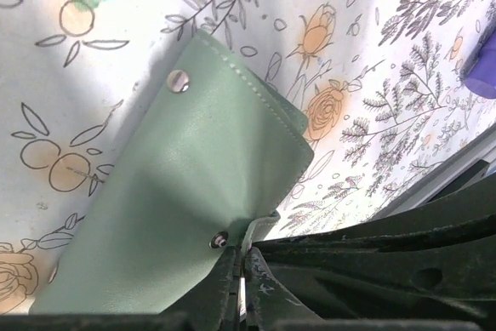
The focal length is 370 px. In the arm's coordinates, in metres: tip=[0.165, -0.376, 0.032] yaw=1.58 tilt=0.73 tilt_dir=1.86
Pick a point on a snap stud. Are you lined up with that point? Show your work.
Snap stud: pixel (219, 242)
Where the gripper would land if lowered straight down: (210, 226)
Gap right in the picture ~ -0.008 m (measured parallel to the ground, though from here the point appears right of the landing spot)
Gap up in the picture ~ 0.008 m (measured parallel to the ground, though from here the point appears below the landing spot)
Picture right, in the arm's axes = (cos(yaw), sin(yaw)) = (cos(1.58), sin(1.58)) = (-0.009, 1.000)
Picture up, in the arm's axes = (-sin(yaw), cos(yaw)) = (-1.000, -0.009)
Move = gap right * picture right + gap up * picture up = -0.008 * (-0.009, 1.000) + 0.008 * (-1.000, -0.009) = (-0.008, -0.008) m
Target = tip + move = (0.165, -0.376) + (-0.008, -0.008) = (0.157, -0.384) m
Distance to move = sqrt((-0.008)**2 + (-0.008)**2) = 0.011 m
Lined up (within 0.02 m)? 0.011 < 0.02, so yes
